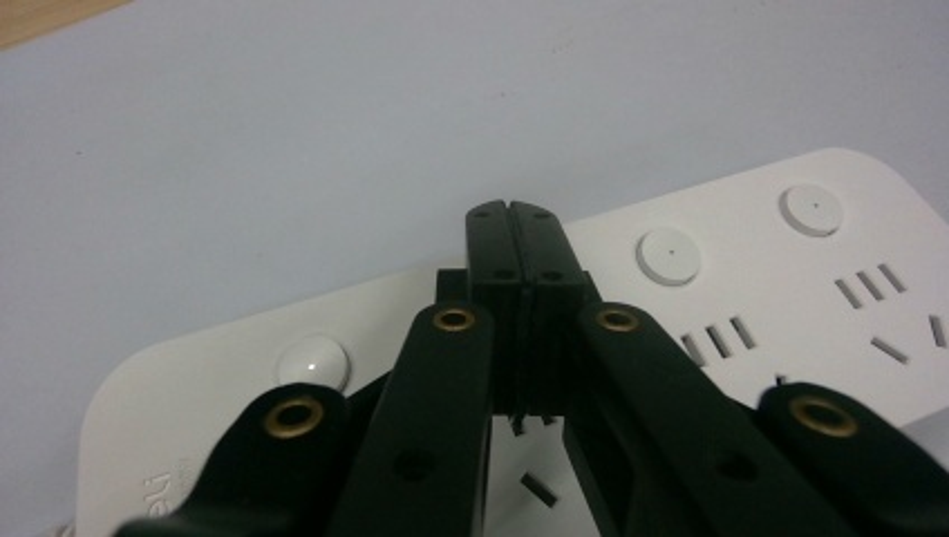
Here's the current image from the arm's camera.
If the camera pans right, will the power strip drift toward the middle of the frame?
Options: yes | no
yes
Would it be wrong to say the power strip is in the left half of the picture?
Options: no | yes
yes
